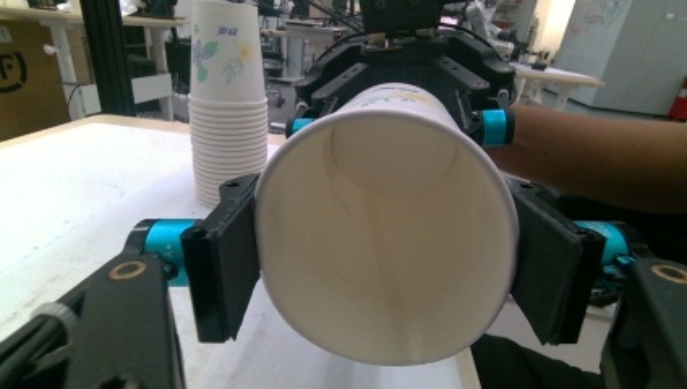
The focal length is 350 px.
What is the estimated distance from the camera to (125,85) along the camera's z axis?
1226mm

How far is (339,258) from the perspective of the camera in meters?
0.12

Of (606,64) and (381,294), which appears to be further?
(606,64)

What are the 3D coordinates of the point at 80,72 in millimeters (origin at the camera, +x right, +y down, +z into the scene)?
(-1403, -650, 1856)

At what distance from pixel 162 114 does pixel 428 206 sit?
294.4cm

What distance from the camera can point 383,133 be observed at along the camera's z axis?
133 mm

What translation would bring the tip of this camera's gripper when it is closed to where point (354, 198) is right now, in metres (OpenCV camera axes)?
(-0.005, -0.006, 0.027)

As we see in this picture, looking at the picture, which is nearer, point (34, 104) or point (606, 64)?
point (34, 104)

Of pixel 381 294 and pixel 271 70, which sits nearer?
pixel 381 294

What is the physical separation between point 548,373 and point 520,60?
2.73 metres

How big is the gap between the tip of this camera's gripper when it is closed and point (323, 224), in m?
0.02

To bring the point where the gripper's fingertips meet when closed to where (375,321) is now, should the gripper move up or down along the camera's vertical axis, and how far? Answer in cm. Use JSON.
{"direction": "down", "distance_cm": 2.9}

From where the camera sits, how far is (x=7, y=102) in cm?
188.7

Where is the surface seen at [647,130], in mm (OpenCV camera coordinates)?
(256, -54, 294)

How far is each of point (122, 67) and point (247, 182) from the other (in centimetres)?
138.8

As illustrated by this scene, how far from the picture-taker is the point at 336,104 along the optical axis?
7.26 inches

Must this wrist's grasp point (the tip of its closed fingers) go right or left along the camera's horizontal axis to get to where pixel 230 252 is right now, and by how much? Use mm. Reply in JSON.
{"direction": "left", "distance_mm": 34}

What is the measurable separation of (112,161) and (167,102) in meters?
2.50

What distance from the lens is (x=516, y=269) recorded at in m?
0.09

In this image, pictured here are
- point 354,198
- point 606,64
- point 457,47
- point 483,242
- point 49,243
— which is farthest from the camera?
point 606,64

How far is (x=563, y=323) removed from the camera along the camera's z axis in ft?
0.24

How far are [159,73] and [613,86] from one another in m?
4.38

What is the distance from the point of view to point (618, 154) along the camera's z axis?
0.954ft

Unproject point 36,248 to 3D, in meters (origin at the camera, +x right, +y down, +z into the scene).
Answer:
(-0.230, 0.041, 0.261)

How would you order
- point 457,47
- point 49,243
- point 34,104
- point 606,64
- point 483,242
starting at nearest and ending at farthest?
point 483,242 → point 457,47 → point 49,243 → point 34,104 → point 606,64

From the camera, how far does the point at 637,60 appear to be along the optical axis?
11.854ft

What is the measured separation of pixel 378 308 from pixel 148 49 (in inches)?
116.01
